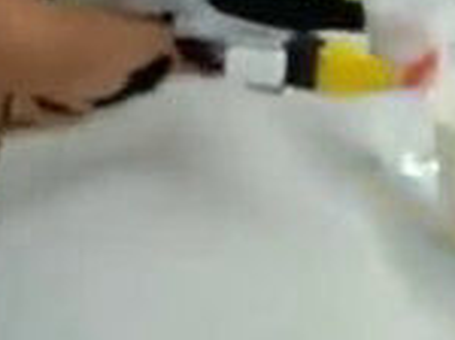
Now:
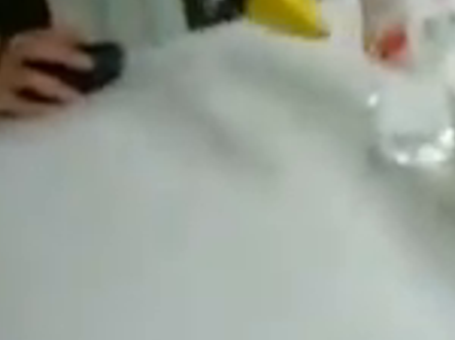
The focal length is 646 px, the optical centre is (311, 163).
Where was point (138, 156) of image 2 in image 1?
[144, 170]
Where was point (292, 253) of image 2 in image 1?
[283, 265]
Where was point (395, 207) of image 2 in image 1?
[382, 228]
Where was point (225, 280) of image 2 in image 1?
[220, 288]
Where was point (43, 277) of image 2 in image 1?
[50, 278]
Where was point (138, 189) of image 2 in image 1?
[142, 201]
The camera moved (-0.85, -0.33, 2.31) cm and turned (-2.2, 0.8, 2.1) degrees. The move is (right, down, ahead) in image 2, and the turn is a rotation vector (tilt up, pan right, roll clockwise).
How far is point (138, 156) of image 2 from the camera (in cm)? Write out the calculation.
Match in image 1: (144, 170)
Lens distortion: too large to triangulate
Depth by eye ≈ 41.4 cm
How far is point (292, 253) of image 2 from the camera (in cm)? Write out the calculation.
Match in image 1: (283, 265)
Lens distortion: small
Corrected for the turn = (283, 265) rotated by (2.2, -0.8, -2.1) degrees = (277, 241)
Disparity in x = 277 − 292 = -15 px
Pixels from centre = 277 − 311 = -34 px
Depth = (focal length × move right − pixels from centre × move ahead) / disparity = (646 × (-0.85) − (-34) × 2.31) / (-15) = (-549.1 − (-78.54)) / (-15) = -470.56 / (-15) = 31.4 cm
